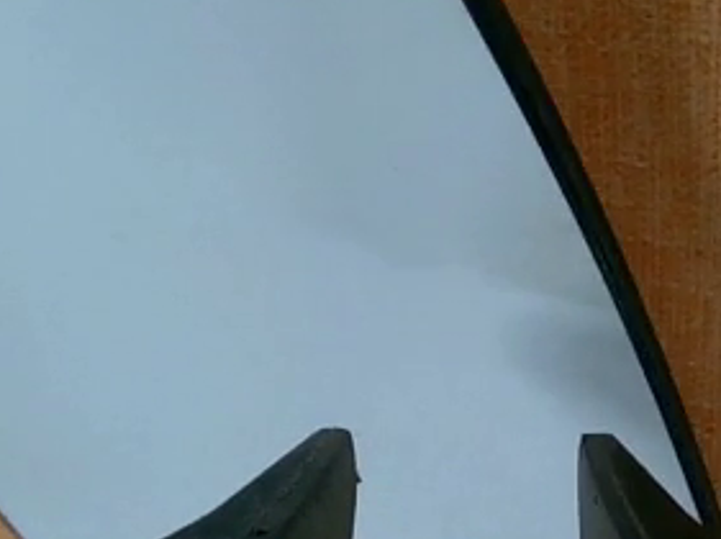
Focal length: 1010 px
In this image, which is closer: point (116,299) or point (691,355)?
a) point (116,299) b) point (691,355)
Answer: b) point (691,355)
Which has the larger depth value, point (360,411) or point (550,329)?
a) point (550,329) b) point (360,411)
Answer: b) point (360,411)
Tell me which of point (88,496) and point (635,145) sits nearer to the lens.
a) point (635,145) b) point (88,496)
Answer: a) point (635,145)
What's the as-the-crow-flies distance from point (691,355) to point (550,329)? Round it.
Answer: 1 in.
